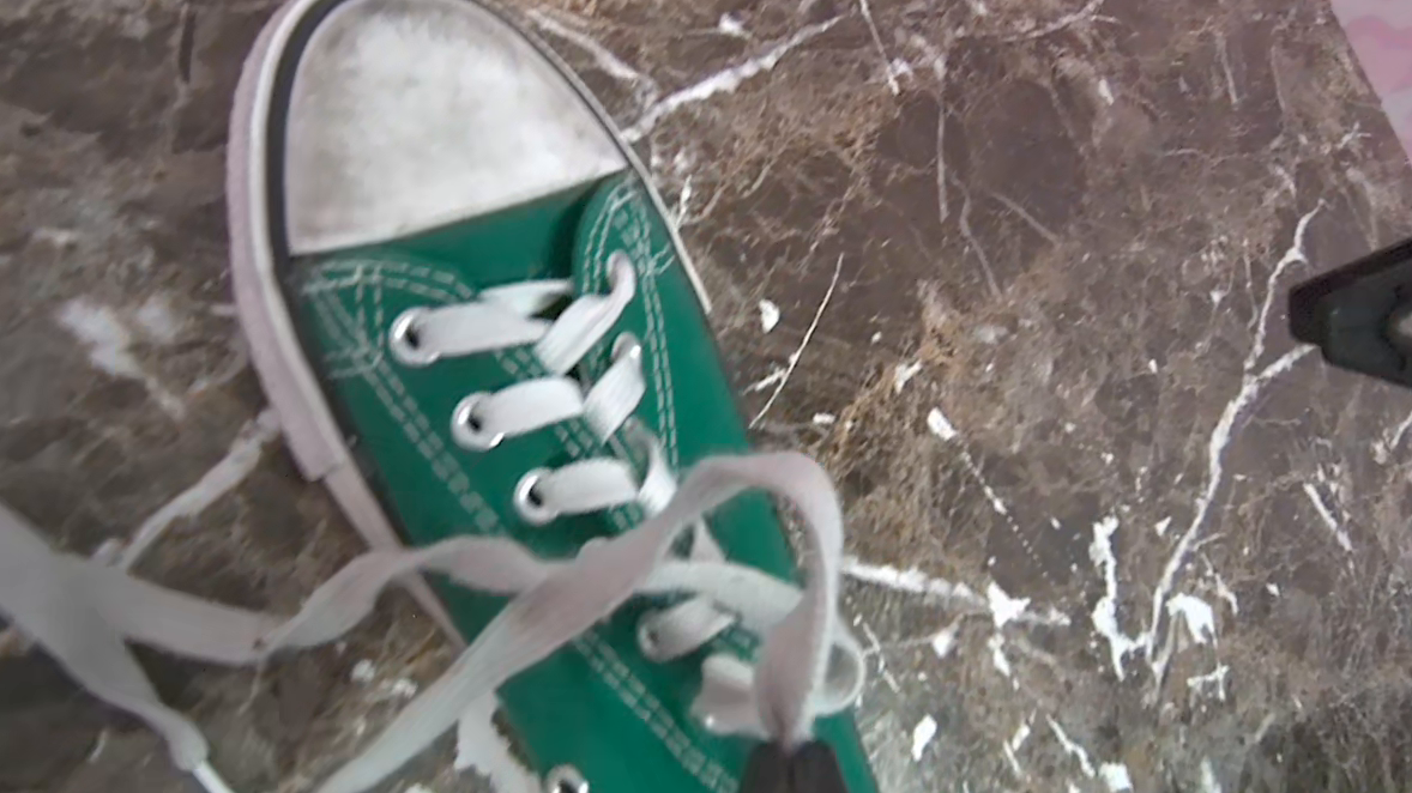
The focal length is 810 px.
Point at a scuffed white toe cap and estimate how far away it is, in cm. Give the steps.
Position in the image: (444, 126)
Edge pixels: (284, 141), (555, 65)
Apparent size = sqrt((555 - 284)^2 + (141 - 65)^2) = 281 px
Physical size: about 5.5 cm
Distance from the camera = focal length * physical size / apparent size = 810 * 5.5 / 281 = 15.9 cm
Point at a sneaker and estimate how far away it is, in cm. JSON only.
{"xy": [468, 290], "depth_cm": 15.2}
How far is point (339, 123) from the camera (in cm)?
14.9
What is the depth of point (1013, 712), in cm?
24.7
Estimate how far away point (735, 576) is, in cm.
15.3
